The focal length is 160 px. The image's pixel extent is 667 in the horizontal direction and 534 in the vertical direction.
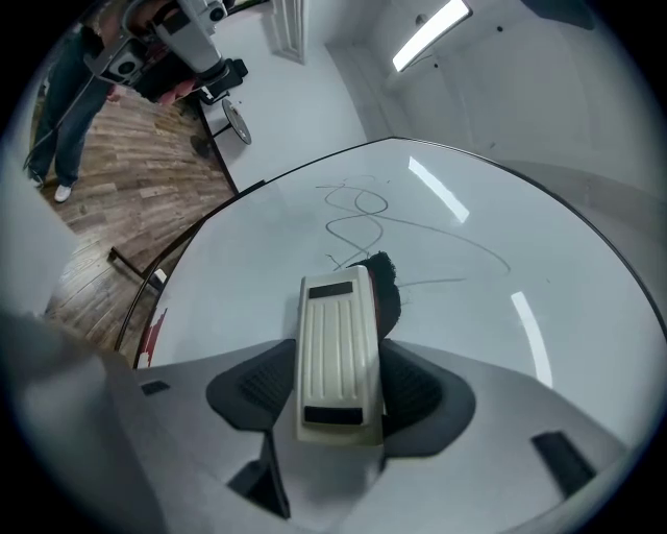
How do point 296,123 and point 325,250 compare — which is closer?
point 325,250

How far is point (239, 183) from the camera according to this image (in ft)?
7.324

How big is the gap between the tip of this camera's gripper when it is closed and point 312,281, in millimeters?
44

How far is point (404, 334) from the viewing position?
107 mm

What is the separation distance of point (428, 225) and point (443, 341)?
0.128 m

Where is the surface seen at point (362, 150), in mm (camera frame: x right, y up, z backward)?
(88, 406, -476)

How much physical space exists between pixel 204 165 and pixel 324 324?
2.894 m

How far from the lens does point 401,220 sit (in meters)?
0.186

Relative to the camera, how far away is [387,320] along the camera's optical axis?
99mm

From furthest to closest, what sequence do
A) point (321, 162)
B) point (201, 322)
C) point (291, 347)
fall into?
1. point (321, 162)
2. point (201, 322)
3. point (291, 347)

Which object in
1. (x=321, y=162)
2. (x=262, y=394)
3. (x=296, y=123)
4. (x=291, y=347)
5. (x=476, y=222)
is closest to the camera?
(x=262, y=394)

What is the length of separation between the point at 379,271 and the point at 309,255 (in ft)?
0.359

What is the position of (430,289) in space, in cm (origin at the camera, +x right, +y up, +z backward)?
(7.9, -1.9, -12.1)

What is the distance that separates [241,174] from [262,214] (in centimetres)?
270.4

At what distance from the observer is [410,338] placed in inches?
4.07

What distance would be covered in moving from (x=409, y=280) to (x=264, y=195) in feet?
1.592

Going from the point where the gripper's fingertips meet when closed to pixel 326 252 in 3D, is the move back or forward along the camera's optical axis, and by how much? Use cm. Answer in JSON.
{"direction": "forward", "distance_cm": 8.1}

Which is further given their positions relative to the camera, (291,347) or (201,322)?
(201,322)

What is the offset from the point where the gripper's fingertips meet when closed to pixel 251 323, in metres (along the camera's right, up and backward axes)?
(-0.085, -0.009, -0.046)

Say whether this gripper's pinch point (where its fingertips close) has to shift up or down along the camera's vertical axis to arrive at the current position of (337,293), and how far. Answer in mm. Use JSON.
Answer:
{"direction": "up", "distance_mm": 35}

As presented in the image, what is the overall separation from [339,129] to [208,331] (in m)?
3.005

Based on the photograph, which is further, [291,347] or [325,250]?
[325,250]

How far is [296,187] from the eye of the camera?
39.1cm

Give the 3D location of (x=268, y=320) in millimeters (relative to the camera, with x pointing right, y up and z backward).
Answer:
(-70, -56, -150)

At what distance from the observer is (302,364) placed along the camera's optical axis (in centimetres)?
8.3

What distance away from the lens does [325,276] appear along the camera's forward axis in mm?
108

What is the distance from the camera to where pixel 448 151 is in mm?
302
